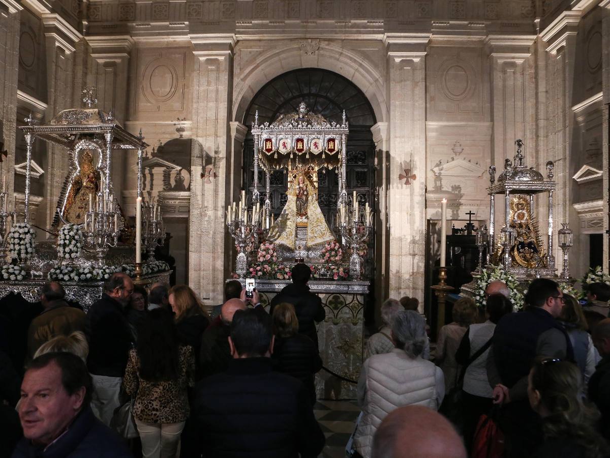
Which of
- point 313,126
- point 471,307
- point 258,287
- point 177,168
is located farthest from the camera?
point 177,168

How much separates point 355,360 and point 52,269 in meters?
4.98

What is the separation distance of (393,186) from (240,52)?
5.21 metres

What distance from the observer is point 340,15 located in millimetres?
12516

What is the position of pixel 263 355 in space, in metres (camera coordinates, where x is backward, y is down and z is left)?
(-2.65, 0.67, 0.22)

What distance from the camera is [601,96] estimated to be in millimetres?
10089

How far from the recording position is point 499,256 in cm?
907

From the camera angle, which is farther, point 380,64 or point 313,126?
point 380,64

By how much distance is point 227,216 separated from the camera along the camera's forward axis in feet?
39.7

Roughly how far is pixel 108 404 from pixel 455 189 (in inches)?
408

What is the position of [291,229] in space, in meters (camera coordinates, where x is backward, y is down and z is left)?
(-9.93, 0.02, 0.27)

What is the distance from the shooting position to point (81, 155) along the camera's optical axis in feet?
33.1

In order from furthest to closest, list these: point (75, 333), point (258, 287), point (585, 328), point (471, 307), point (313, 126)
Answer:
point (313, 126) > point (258, 287) > point (471, 307) > point (585, 328) > point (75, 333)

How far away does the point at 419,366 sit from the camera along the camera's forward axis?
2.97 meters

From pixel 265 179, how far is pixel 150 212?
12.3 ft

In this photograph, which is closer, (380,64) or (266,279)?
(266,279)

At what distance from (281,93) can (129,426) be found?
11.1m

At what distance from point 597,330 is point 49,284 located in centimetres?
450

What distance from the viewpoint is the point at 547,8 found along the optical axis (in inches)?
474

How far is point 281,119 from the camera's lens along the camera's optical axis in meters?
10.0

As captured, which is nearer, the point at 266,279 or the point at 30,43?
the point at 266,279

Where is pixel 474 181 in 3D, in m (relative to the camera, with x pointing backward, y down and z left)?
(-12.56, -1.19, -4.21)

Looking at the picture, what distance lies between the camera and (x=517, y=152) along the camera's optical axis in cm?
940
